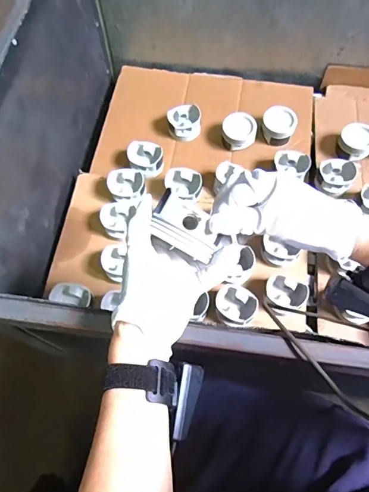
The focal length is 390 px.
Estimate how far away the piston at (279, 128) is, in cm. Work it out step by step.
Endpoints: (279, 105), (279, 146)
Actual size ~ 9.4 cm
Size in pixels = 146 - 105 = 41 px
Distance = focal length * actual size / size in pixels = 390 * 9.4 / 41 = 89.4 cm
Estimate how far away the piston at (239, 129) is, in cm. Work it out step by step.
Endpoints: (239, 111), (239, 150)
Actual size ~ 8.9 cm
Size in pixels = 150 - 111 = 39 px
Distance = focal length * actual size / size in pixels = 390 * 8.9 / 39 = 89.0 cm
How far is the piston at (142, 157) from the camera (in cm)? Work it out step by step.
Endpoints: (126, 155), (163, 155)
Actual size ~ 8.3 cm
Size in pixels = 163 - 126 = 37 px
Distance = focal length * actual size / size in pixels = 390 * 8.3 / 37 = 87.5 cm
